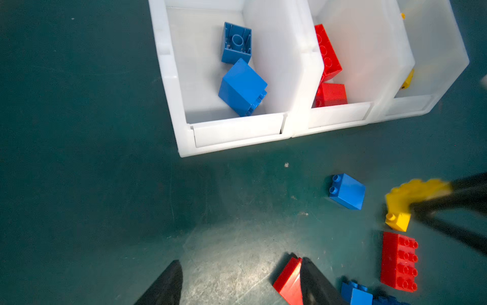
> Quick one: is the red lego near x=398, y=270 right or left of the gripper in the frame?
right
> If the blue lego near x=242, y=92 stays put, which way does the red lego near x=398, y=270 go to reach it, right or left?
left
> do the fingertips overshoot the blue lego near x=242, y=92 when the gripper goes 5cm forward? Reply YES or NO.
NO
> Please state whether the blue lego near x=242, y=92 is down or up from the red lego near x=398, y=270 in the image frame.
up
